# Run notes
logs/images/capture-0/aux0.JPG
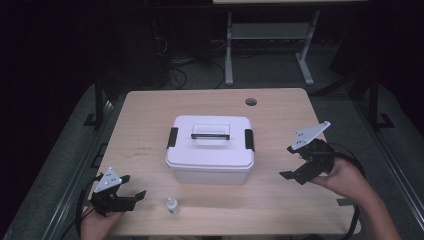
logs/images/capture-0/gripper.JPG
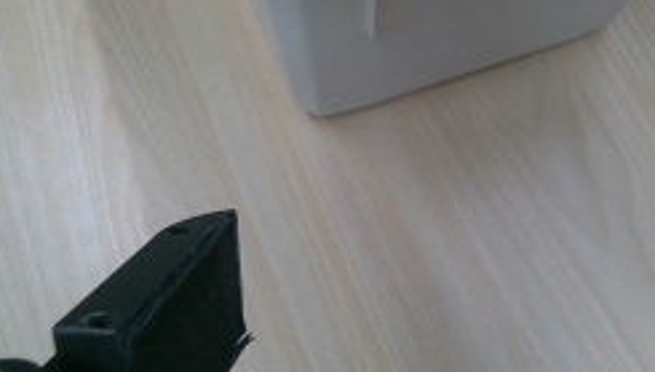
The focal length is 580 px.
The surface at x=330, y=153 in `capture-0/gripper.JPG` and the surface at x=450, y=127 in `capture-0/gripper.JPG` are 5.4 centimetres apart.
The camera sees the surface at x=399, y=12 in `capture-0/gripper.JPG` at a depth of 18.8 centimetres.
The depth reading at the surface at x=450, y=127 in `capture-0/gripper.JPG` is 25.2 centimetres.
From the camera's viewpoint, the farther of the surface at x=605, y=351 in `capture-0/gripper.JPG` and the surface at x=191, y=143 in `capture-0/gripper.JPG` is the surface at x=191, y=143 in `capture-0/gripper.JPG`.
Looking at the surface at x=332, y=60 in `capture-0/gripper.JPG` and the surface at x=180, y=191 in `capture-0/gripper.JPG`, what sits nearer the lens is the surface at x=332, y=60 in `capture-0/gripper.JPG`.
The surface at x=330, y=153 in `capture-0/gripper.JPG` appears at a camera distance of 25.0 centimetres.
